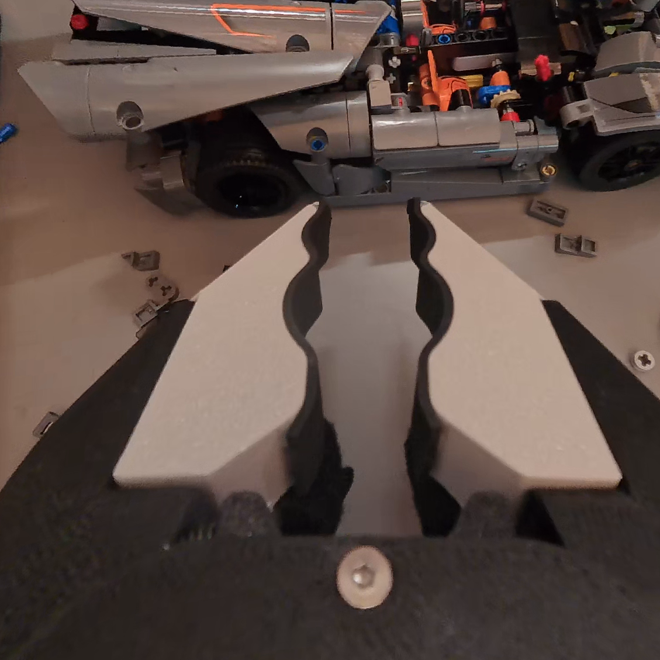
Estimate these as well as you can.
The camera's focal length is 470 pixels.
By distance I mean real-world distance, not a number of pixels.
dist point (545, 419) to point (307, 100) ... 138 millimeters
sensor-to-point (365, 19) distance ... 149 millimeters
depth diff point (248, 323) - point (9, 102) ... -165 millimeters
